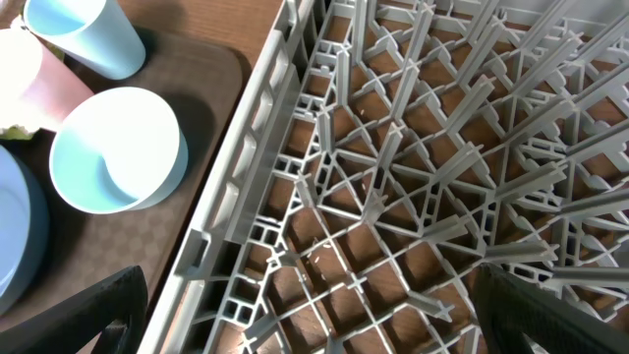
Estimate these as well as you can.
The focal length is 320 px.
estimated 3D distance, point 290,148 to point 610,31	30.6 cm
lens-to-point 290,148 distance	31.3 cm
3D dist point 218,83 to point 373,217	22.1 cm
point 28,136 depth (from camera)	32.8 cm
